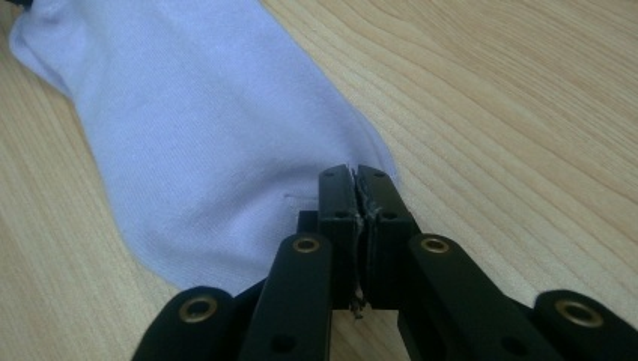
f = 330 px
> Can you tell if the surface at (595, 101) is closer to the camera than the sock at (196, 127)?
Nope
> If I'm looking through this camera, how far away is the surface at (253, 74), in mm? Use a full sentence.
The depth of the surface at (253, 74) is 115 millimetres.
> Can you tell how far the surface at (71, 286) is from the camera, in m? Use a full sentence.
Looking through the camera, the surface at (71, 286) is about 0.105 metres away.
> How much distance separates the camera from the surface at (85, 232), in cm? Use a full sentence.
The camera is separated from the surface at (85, 232) by 11.2 centimetres.
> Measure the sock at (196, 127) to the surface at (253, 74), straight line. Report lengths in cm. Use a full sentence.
The distance of the sock at (196, 127) from the surface at (253, 74) is about 2.8 centimetres.
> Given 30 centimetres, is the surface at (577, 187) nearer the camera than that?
Yep
